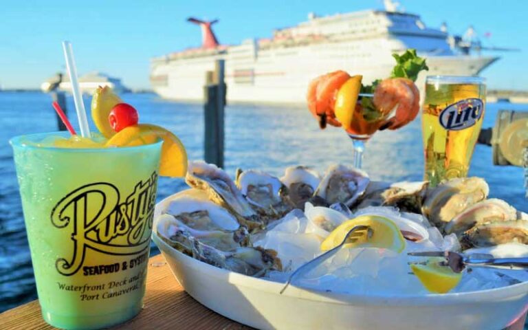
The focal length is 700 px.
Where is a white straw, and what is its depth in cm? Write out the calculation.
Position in the image: (75, 89)
Edge pixels: (65, 41), (86, 137)
Apparent size = sqrt((86 - 65)**2 + (137 - 41)**2) = 98 px
Actual size ~ 7.1 cm
Distance from the camera = focal length * actual size / apparent size = 700 * 7.1 / 98 = 50.7 cm
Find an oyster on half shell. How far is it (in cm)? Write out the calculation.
Position in the image: (225, 258)
Edge pixels: (158, 233), (280, 269)
Apparent size = sqrt((280 - 158)**2 + (269 - 233)**2) = 127 px
Actual size ~ 9.4 cm
Distance from the camera = focal length * actual size / apparent size = 700 * 9.4 / 127 = 51.8 cm
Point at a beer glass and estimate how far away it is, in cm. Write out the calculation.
Position in the image: (452, 125)
Edge pixels: (436, 184), (458, 77)
Apparent size = sqrt((458 - 436)**2 + (184 - 77)**2) = 109 px
Actual size ~ 12.5 cm
Distance from the camera = focal length * actual size / apparent size = 700 * 12.5 / 109 = 80.3 cm
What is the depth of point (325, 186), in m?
0.74
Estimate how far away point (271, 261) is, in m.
0.52
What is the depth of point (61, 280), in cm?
47.8
